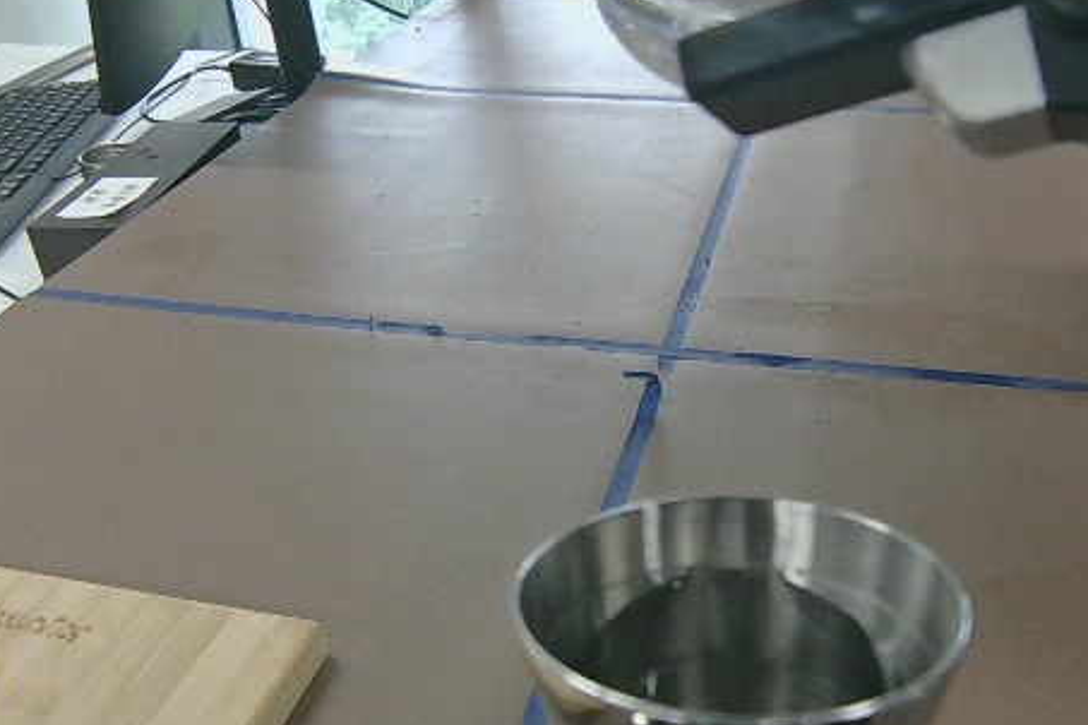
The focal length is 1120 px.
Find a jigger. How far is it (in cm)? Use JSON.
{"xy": [743, 658], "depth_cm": 14.0}
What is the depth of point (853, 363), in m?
0.593
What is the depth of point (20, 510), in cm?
50.8
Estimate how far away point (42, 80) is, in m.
1.343
